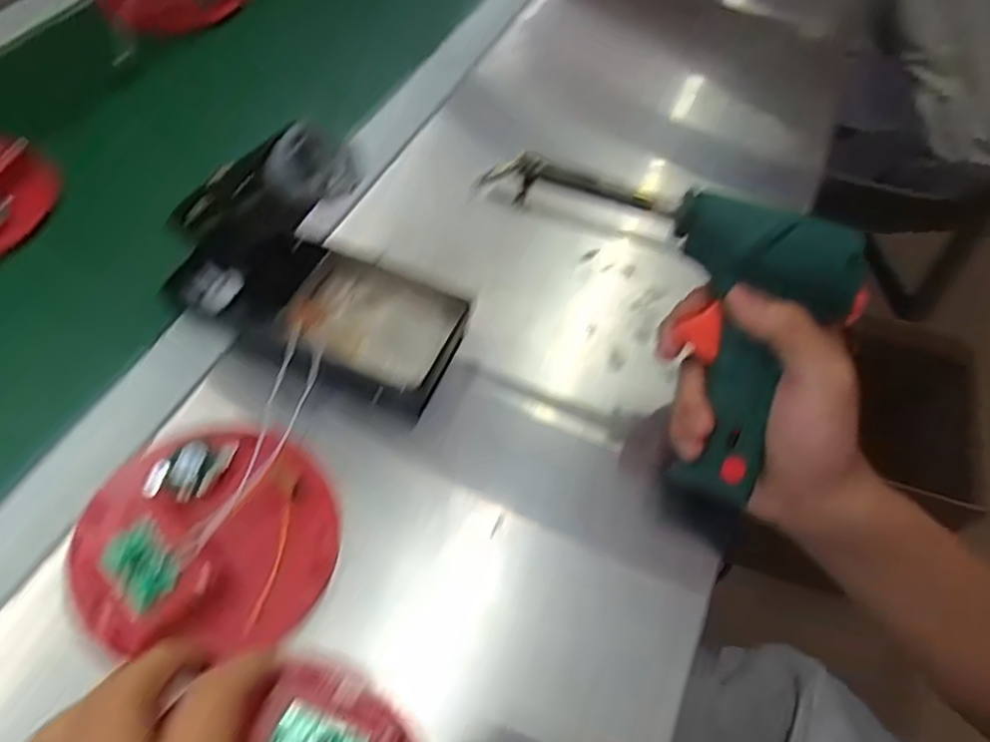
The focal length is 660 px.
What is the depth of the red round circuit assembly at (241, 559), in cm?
31.5
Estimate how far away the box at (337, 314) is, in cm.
39.1
